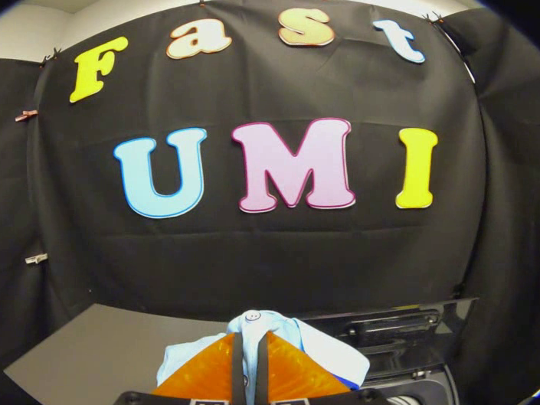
- Could you check which is nearer to the camera, the flat grey tabletop at (102, 358) or pixel (96, 132)? Answer in a sentence.
- The flat grey tabletop at (102, 358) sits closer.
- Give the depth of pixel (109, 63) relative to the camera. [cm] Answer in a sentence.
- Its depth is about 66.8 centimeters.
- Give the 3D distance separating pixel (77, 103) and pixel (396, 160). [cm] Tell me briefly.
- Close to 118.4 centimeters.
